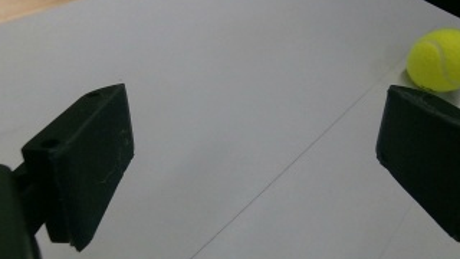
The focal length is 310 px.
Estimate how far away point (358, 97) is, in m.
0.326
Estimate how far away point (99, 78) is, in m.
0.286
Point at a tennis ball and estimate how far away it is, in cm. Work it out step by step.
Position in the image: (444, 59)
Edges: (444, 29), (444, 91)
Size in the image = 91 - 29 = 62 px
Actual size ~ 6.3 cm
Depth = focal length * actual size / size in the image = 310 * 6.3 / 62 = 31.5 cm
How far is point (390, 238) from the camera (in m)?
0.234
